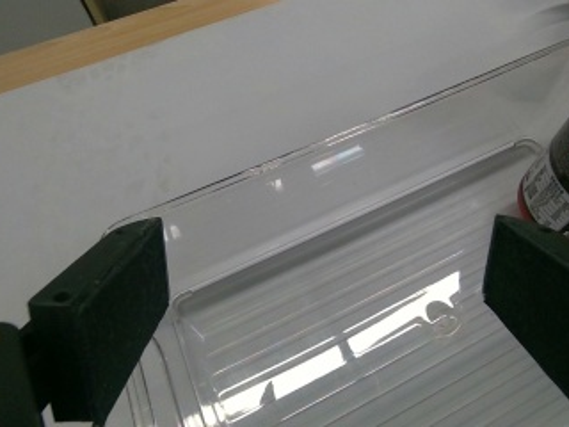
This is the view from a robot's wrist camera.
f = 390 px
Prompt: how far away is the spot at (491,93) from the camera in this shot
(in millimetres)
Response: 280 mm

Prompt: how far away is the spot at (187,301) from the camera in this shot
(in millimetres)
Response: 214 mm

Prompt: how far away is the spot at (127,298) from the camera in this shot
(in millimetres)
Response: 78 mm

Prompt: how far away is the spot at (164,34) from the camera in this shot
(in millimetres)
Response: 378 mm

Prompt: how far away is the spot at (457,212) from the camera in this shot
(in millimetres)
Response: 229 mm

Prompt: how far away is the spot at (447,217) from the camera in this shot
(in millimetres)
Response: 228 mm

